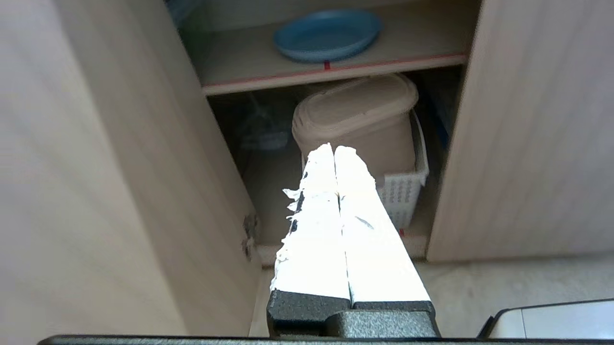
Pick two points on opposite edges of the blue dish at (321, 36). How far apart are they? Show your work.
Real size ≈ 19.5 cm
Endpoints: (274, 42), (380, 29)
Apparent size = √((380 − 274)² + (42 − 29)²) = 107 px
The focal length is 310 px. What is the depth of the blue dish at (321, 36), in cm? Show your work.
Distance = focal length × real size ÷ apparent size = 310 × 19.5 ÷ 107 = 56.5 cm
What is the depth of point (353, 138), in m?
0.590
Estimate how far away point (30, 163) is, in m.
0.255
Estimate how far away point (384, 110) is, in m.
0.575
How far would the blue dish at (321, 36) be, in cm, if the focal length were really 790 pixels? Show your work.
Distance = focal length × real size ÷ apparent size = 790 × 19.5 ÷ 107 = 144.0 cm
